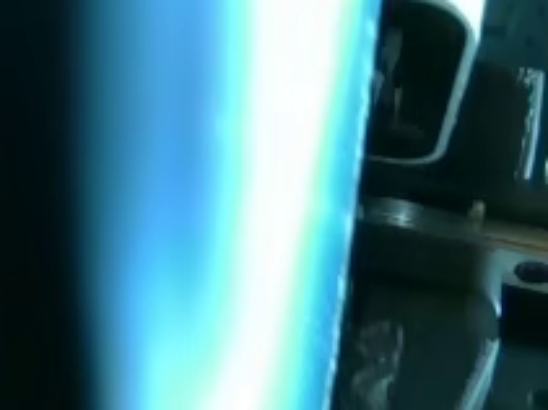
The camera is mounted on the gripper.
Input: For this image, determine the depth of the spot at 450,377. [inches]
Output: 5.0 in
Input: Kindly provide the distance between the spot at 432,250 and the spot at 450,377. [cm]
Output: 2.0 cm
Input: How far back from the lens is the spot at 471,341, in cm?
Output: 12.9 cm
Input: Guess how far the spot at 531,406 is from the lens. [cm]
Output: 16.0 cm
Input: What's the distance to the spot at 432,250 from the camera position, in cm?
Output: 13.6 cm
